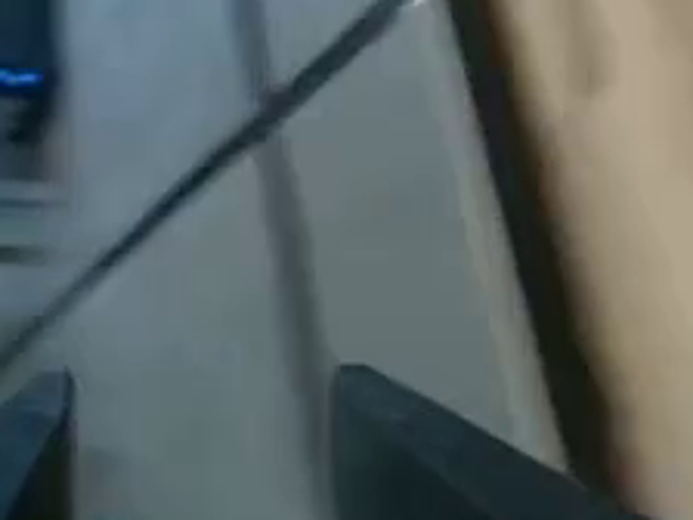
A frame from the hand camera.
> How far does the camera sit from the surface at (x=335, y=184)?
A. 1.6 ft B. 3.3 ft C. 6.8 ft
C. 6.8 ft
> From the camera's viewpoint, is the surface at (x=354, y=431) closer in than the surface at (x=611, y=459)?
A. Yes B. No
A. Yes
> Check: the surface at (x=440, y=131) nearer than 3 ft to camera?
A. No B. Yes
A. No
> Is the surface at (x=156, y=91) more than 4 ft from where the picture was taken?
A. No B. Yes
B. Yes
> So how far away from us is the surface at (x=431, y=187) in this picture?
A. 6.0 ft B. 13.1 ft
A. 6.0 ft
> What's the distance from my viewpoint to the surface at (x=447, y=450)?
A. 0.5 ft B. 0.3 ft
B. 0.3 ft
